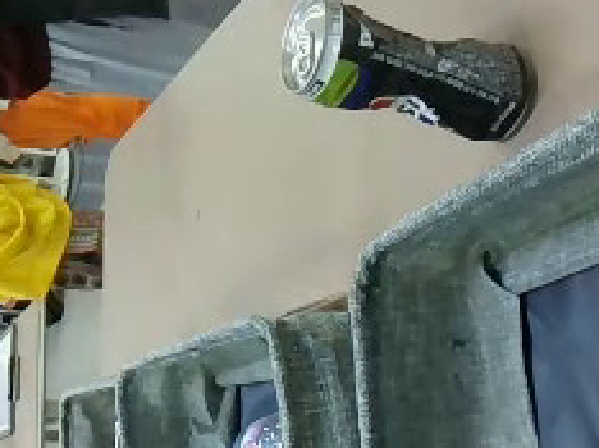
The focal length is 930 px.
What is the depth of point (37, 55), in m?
2.318
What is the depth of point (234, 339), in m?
0.619
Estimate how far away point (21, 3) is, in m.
2.186
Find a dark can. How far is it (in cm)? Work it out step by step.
Position in the image: (467, 88)
Edges: (282, 38), (531, 107)
Size in pixels = √((531 - 282)² + (107 - 38)²) = 258 px
True size ≈ 14.1 cm
Depth = focal length · true size / size in pixels = 930 · 14.1 / 258 = 50.8 cm
